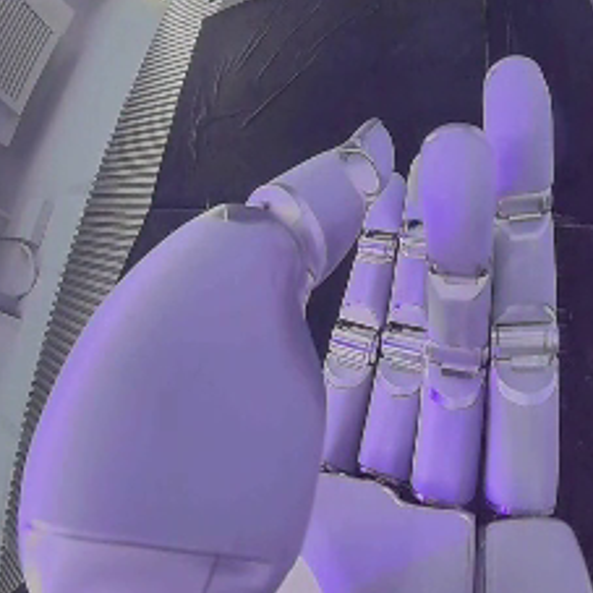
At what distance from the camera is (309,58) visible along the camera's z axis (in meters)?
1.017

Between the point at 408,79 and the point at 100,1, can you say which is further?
the point at 100,1

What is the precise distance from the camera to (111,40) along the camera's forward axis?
5.357 ft

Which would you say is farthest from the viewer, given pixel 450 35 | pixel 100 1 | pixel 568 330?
pixel 100 1

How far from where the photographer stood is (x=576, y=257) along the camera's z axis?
65.7 cm

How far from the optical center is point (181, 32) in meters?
1.357

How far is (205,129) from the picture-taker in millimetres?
1137

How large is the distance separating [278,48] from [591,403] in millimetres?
1208

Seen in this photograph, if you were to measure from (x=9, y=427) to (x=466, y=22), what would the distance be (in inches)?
88.99

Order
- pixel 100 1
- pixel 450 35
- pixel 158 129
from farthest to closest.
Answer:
1. pixel 100 1
2. pixel 158 129
3. pixel 450 35

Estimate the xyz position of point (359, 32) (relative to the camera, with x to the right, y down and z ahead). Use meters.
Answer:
(0.197, -0.651, 0.963)

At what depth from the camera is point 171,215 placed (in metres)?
1.118

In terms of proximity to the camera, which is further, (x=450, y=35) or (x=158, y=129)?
(x=158, y=129)

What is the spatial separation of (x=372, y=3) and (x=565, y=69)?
61.3 cm

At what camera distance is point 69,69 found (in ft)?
5.245

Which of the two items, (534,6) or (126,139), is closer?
(534,6)

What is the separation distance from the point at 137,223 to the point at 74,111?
95.3 centimetres

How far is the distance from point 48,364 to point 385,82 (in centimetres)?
154.4

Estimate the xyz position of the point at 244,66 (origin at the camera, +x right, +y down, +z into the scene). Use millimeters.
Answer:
(-182, -644, 1126)

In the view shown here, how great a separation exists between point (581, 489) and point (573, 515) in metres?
0.047

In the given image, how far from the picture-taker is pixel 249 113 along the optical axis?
1065 mm

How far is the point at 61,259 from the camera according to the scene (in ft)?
4.615

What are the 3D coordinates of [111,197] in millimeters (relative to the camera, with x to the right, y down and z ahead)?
(-757, -318, 1302)
